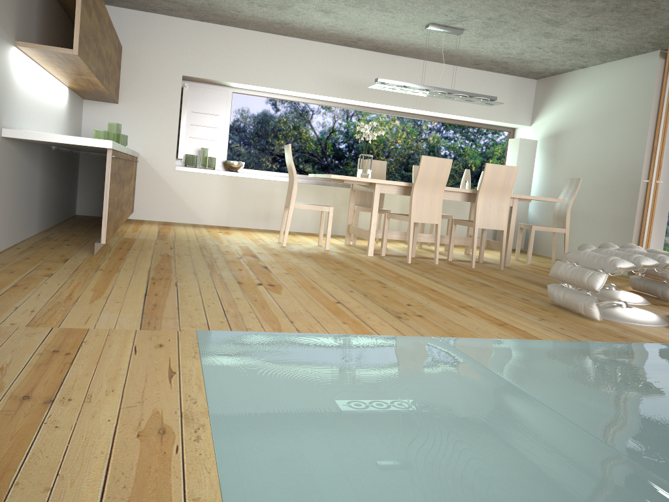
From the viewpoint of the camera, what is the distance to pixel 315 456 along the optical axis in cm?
141

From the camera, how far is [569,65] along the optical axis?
7249 mm

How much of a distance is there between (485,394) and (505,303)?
194cm

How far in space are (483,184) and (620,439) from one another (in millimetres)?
4037

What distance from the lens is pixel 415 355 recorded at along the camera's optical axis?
2368 mm

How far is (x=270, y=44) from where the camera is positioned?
285 inches

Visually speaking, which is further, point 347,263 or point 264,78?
point 264,78

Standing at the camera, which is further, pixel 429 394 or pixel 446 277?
pixel 446 277

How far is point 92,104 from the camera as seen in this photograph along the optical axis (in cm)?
676

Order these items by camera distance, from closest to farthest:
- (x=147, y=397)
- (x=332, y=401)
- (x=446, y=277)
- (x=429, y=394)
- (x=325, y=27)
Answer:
(x=147, y=397)
(x=332, y=401)
(x=429, y=394)
(x=446, y=277)
(x=325, y=27)

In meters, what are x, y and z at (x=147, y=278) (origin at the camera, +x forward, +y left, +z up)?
(3.41, 1.10, -0.27)

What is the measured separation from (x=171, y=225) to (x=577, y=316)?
4686 mm

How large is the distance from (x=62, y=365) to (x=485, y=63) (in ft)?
22.9

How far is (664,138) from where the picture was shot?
6278 millimetres

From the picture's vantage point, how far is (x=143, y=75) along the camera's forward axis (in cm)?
687

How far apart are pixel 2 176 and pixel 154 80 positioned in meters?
3.50

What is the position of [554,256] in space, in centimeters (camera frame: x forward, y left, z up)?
(686, -261, -27)

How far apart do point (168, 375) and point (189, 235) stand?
415cm

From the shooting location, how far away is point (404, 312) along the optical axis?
3199mm

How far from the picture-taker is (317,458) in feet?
4.59

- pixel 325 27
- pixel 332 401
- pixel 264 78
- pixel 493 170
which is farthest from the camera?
pixel 264 78

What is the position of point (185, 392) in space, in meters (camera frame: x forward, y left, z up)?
(1.73, 0.44, -0.47)

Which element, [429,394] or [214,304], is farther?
[214,304]
